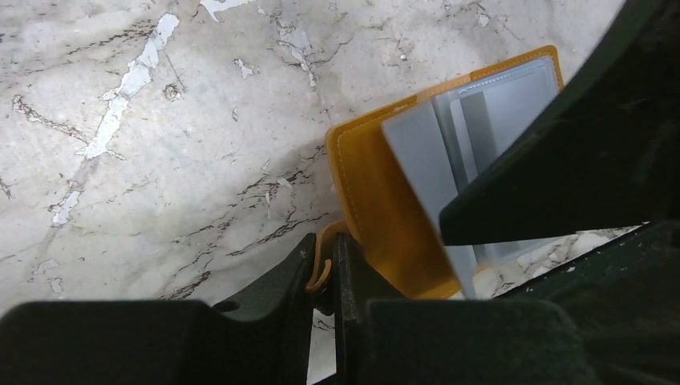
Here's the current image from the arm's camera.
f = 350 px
Please tell me the depth of the point at (203,262) as seen from the camera. (Unit: m)
Around 0.147m.
0.09m: is the point at (503,287) farther than that from the camera?
yes
the depth at the point at (454,25), in m?
I'd estimate 0.175m.
Distance of the point at (131,18) from the lens, in m?
0.130m from the camera.
Judge whether the point at (50,26) lies more than 0.3m away from the camera.
no
